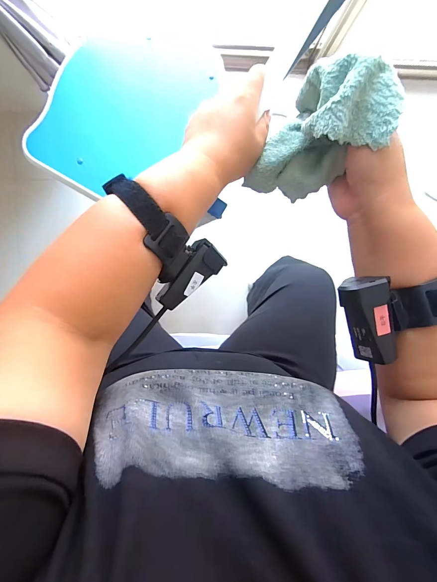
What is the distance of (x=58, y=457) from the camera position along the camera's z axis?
161 mm

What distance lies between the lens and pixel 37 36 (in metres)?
0.67

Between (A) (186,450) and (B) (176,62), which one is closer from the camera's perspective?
(A) (186,450)

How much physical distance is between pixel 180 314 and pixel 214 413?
36.01 inches

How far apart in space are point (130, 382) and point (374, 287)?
0.22m

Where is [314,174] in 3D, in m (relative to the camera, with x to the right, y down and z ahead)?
(0.094, -0.114, 0.283)

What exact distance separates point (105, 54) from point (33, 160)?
0.872 feet

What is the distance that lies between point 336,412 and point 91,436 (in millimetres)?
196

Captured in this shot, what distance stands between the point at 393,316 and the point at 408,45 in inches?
73.58

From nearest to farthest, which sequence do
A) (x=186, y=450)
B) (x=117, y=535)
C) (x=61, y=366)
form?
(x=117, y=535) → (x=61, y=366) → (x=186, y=450)

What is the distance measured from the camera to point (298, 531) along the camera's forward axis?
0.17 metres

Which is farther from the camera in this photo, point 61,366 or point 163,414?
point 163,414

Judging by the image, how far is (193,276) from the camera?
0.27 meters

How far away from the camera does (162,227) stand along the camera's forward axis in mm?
228

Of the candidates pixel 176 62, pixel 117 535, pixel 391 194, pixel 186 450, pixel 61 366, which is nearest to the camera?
pixel 117 535

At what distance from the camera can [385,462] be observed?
0.687ft

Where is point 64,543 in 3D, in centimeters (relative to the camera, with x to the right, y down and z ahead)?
(-7.6, 12.4, 14.2)

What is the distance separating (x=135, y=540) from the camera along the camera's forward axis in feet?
0.47

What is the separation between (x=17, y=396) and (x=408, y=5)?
2.13 metres

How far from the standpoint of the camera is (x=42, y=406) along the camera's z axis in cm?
16.7

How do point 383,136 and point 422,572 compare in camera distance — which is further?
point 383,136

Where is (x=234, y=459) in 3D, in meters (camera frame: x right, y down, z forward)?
(0.011, 0.117, 0.201)

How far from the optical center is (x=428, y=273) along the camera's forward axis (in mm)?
236
